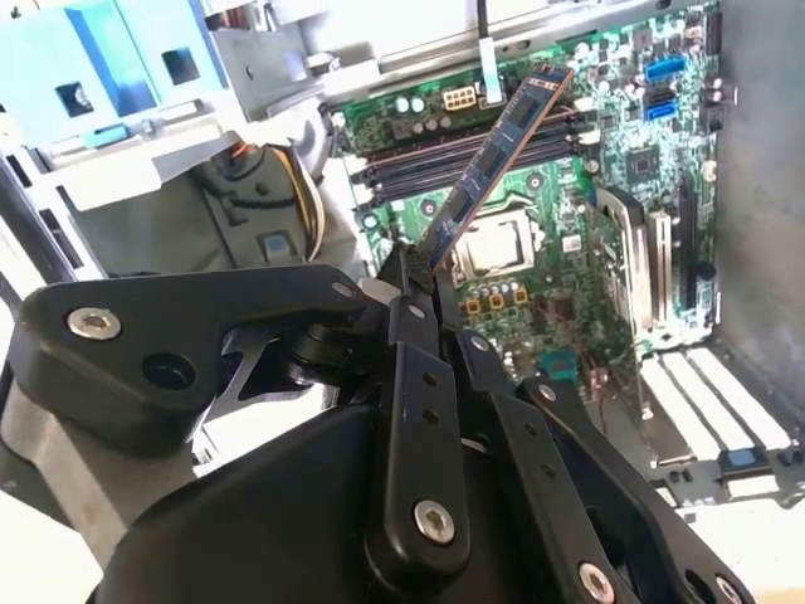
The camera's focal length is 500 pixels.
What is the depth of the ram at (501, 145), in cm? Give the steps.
Real size ≈ 6.7 cm
Edge pixels: (425, 255), (555, 68)
Size in the image = √((555 - 425)² + (255 - 68)²) = 228 px
Depth = focal length × real size / size in the image = 500 × 6.7 / 228 = 14.7 cm
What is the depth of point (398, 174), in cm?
33.4
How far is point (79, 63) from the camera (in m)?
0.17
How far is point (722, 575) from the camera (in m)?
0.08
